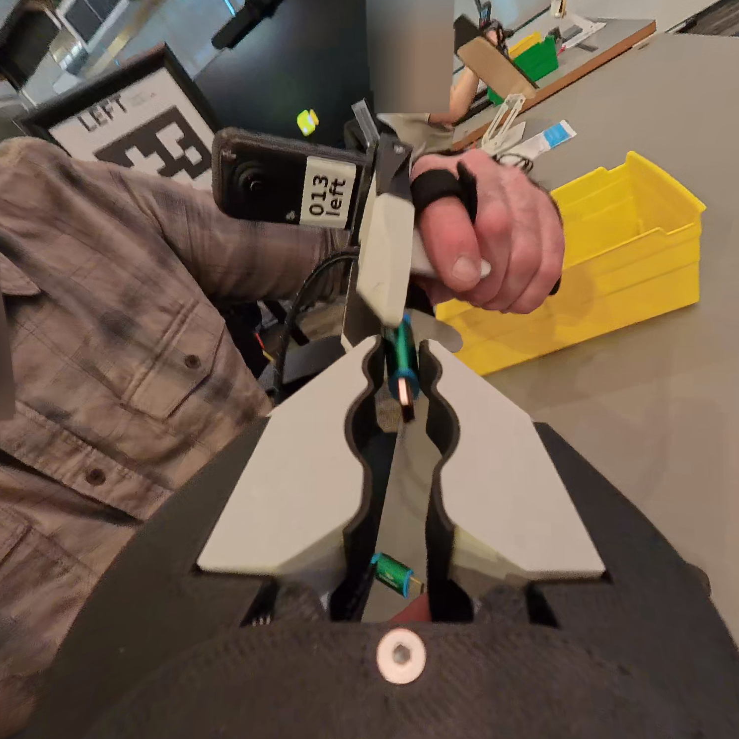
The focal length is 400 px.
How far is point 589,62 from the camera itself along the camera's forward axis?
1.411 meters

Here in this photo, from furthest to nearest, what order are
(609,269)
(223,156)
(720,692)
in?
(609,269), (223,156), (720,692)

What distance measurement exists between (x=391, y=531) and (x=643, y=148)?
826 millimetres

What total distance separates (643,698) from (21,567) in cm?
33.8

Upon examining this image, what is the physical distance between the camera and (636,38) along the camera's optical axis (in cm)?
133.8

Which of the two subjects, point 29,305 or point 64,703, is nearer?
point 64,703

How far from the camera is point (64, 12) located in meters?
3.868

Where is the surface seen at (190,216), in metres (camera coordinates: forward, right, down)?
(0.428, -0.177, -0.153)

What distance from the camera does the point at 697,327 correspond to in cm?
36.2

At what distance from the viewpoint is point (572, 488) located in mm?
74

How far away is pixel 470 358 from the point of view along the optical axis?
470 mm

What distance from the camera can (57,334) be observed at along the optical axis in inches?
12.69

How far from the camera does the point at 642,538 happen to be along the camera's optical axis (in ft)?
0.210

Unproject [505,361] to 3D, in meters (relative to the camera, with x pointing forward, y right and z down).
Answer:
(0.466, 0.166, -0.007)

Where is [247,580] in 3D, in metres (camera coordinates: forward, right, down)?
(0.063, -0.018, 0.033)

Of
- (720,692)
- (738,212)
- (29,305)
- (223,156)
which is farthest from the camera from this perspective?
(738,212)

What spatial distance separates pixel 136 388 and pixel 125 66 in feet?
1.883

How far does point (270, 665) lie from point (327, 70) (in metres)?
3.957

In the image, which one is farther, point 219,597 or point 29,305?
point 29,305

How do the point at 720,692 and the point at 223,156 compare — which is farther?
the point at 223,156

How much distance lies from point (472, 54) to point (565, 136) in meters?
0.509

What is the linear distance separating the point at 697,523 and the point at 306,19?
3.952m

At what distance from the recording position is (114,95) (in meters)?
0.638
